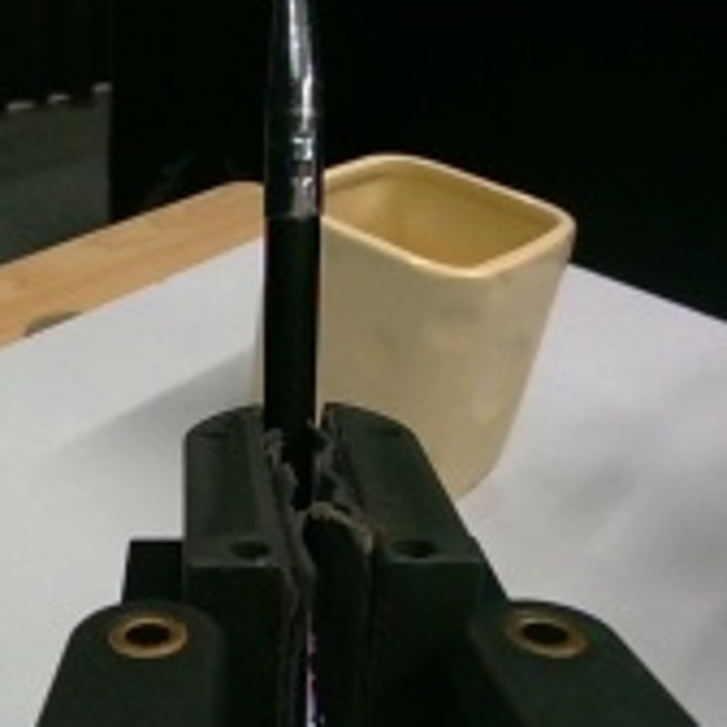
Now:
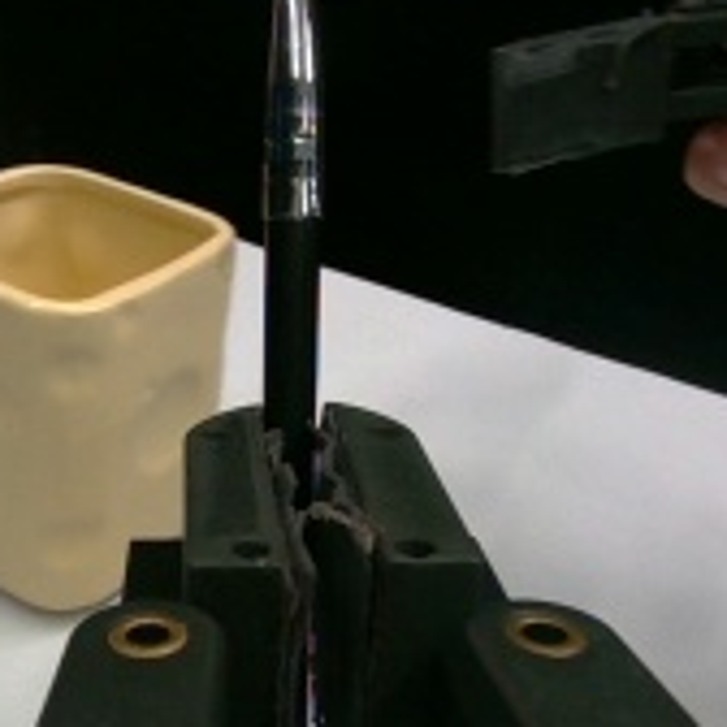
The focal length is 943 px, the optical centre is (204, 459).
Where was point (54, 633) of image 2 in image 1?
hidden
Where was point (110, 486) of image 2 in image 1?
[452, 428]
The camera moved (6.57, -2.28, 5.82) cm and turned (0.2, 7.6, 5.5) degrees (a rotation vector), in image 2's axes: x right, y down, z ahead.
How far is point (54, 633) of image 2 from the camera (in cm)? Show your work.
In image 1: hidden, so can't triangulate
Depth: about 29.0 cm
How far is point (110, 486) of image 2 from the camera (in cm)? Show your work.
In image 1: (452, 428)
Lens distortion: small
Without the rotation = (452, 428) rotated by (-0.2, -7.6, -5.5) degrees = (318, 415)
Parallax in x = 318 - 110 = 208 px
Pixels from centre = 318 - 204 = 114 px
Depth = (focal length * move right - pixels from centre * move ahead) / parallax = (943 * 6.57 - 114 * 5.82) / 208 = (6195.51 - 663.48) / 208 = 5532.03 / 208 = 26.6 cm
